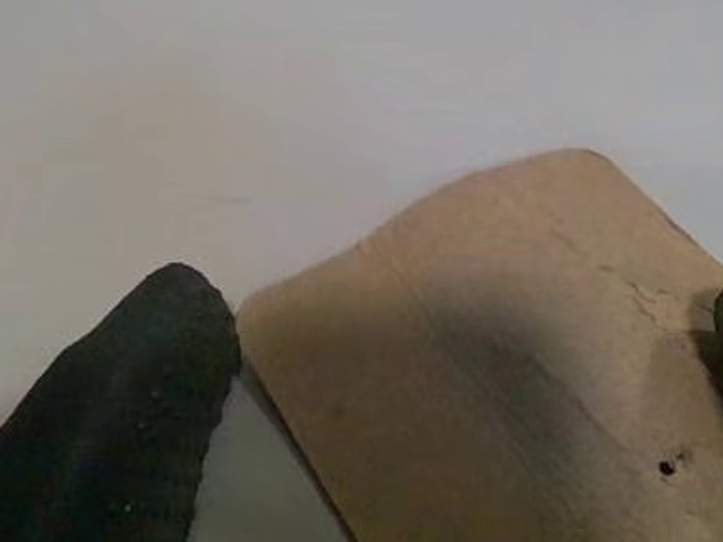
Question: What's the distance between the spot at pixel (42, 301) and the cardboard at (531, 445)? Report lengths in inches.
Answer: 2.9 inches

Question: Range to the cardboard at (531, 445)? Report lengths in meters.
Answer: 0.090 meters

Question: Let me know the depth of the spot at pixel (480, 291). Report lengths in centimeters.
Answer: 10.2 centimeters

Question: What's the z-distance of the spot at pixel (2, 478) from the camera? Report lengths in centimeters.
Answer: 6.5 centimeters

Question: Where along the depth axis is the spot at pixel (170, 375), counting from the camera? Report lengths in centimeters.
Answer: 8.1 centimeters

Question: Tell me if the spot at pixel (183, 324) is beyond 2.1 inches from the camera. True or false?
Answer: true

